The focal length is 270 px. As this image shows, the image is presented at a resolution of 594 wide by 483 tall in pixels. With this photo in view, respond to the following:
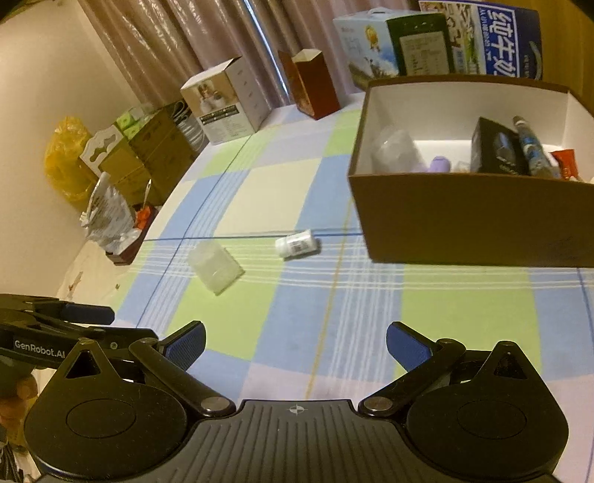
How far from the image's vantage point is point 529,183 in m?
0.153

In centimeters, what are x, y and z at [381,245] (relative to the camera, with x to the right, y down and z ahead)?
(8.8, -1.3, 27.6)

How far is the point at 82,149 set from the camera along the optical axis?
1.078 meters

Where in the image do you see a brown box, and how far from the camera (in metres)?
[463,219], 0.210 metres

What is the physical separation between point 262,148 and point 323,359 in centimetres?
45.8

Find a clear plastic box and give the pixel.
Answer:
[215,266]

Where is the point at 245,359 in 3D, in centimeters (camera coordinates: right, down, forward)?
(-5.5, 11.0, 28.4)

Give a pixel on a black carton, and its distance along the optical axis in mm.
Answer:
(496, 148), 255 mm

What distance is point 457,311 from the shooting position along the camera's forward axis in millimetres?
233

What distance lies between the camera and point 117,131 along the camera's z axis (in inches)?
48.63

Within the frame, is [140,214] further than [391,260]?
Yes

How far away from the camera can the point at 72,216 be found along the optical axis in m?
1.276

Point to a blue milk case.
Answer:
(493,35)

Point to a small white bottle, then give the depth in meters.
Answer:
[297, 243], 0.335 meters

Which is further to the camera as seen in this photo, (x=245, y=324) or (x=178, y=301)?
(x=178, y=301)

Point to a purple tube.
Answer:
(439, 163)

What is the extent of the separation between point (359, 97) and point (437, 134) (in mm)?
275

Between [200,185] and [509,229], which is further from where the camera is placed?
[200,185]

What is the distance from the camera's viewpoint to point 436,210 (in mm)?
214

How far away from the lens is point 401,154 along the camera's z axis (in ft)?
0.984

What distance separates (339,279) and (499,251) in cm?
17.8

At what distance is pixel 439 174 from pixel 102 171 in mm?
1371

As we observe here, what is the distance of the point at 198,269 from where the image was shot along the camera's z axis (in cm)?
40.0
